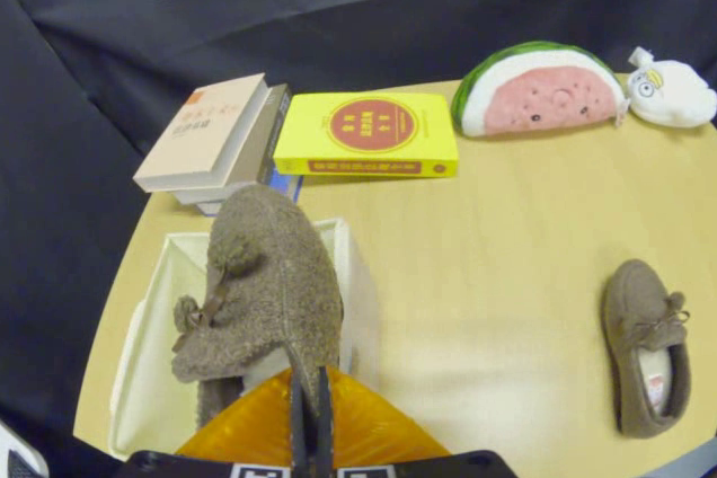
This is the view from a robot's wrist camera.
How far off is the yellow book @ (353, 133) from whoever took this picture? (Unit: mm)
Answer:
About 538 millimetres.
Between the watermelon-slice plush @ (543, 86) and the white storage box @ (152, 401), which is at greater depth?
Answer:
The watermelon-slice plush.
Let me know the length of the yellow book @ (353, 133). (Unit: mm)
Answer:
About 268 millimetres.
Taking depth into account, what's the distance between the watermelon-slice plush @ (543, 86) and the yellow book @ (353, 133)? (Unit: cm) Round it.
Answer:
About 31 centimetres.
